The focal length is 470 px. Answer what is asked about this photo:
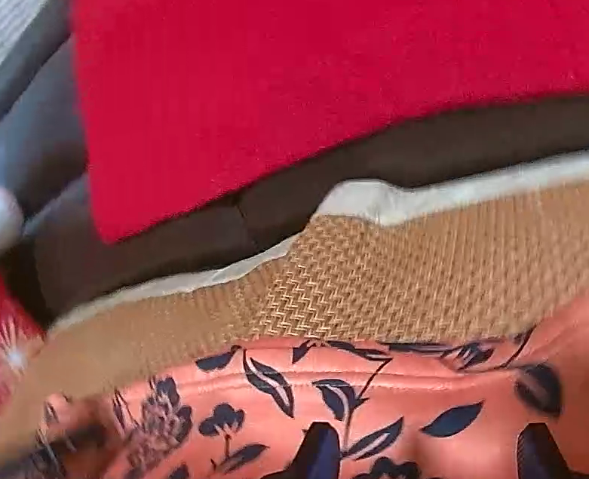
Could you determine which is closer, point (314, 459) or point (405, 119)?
point (314, 459)

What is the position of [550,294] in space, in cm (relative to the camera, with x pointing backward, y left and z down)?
(-20.6, -12.8, 2.6)

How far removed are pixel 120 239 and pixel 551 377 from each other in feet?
1.717

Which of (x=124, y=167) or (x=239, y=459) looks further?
(x=124, y=167)

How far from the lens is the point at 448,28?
32.0 centimetres

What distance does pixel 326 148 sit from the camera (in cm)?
39.3

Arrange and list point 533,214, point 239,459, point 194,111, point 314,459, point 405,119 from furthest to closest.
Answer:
point 194,111
point 405,119
point 533,214
point 239,459
point 314,459

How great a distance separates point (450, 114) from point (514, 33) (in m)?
0.081

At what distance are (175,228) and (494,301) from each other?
373mm

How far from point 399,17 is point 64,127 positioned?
500 millimetres

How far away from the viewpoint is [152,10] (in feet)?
1.571

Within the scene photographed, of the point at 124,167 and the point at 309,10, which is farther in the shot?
the point at 124,167

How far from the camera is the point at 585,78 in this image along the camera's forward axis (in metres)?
0.269

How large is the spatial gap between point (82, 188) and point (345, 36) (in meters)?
0.418

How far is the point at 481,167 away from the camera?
32.3 centimetres

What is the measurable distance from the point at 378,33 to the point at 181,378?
293 millimetres

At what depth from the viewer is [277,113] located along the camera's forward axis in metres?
0.412

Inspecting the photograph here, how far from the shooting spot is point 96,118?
0.550 m

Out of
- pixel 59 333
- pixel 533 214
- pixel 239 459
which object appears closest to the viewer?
pixel 239 459

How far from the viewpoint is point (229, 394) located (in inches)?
8.98

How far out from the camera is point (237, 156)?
1.453ft

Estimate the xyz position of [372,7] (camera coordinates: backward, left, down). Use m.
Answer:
(-0.350, -0.052, -0.194)

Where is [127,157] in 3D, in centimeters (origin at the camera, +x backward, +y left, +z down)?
(-52.5, 20.2, -10.0)
